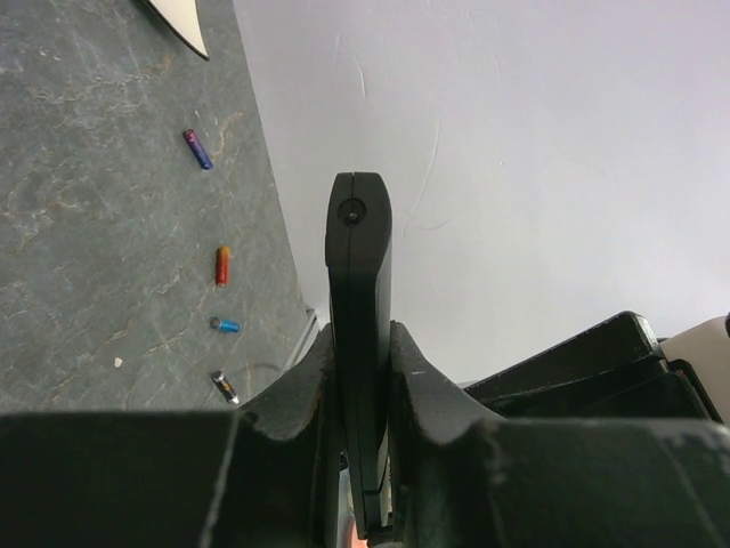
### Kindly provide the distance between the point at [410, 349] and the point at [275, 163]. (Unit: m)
0.669

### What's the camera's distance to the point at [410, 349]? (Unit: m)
0.119

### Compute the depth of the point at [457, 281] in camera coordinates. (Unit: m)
0.791

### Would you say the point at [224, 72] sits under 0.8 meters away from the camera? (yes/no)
yes

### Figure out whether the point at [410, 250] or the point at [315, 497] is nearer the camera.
point at [315, 497]

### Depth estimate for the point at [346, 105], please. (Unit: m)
0.711

